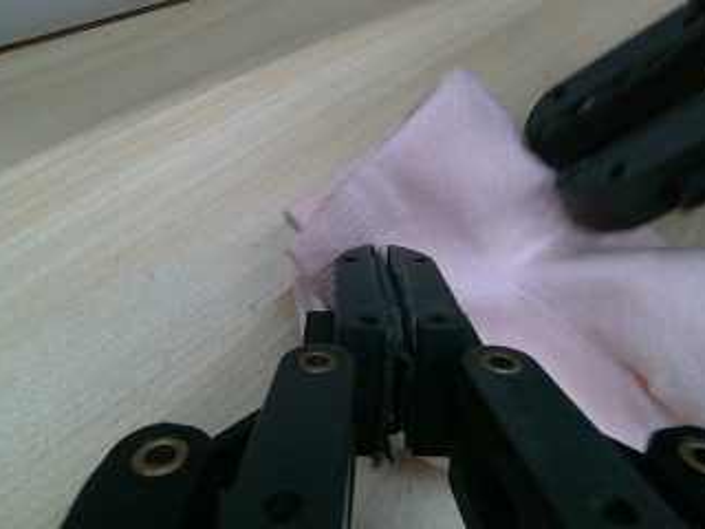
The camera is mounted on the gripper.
### Could you estimate how far the spot at pixel (510, 195) is from the camera? Round it. Answer in a sentence.
Its depth is about 11cm.

### How far is the spot at pixel (124, 406) to the spot at pixel (384, 150)? Round it. Answer in a sentence.
I'd say 8cm.

### how far away is the spot at pixel (657, 23) from the camera in this shot
Round it. Tell me briefly.
About 11cm from the camera.

### Please determine how far apart the spot at pixel (443, 67) and the spot at pixel (657, 23) are. Round it. Answer in a sentence.
I'd say 9cm.

### Which is nearer to the camera, would you say: the spot at pixel (443, 67) or the spot at pixel (384, 150)? Tell me briefly.
The spot at pixel (384, 150).

### Estimate the distance from the camera to the spot at pixel (124, 406). Round it. Answer in a sentence.
The spot at pixel (124, 406) sits about 10cm away.

### Guess how far the spot at pixel (214, 314) is from the lens. Round it. Answer in a sentence.
It's 12cm away.

### The spot at pixel (549, 109) is how far from the camera? Round it. Answer in a sentence.
It's 11cm away.

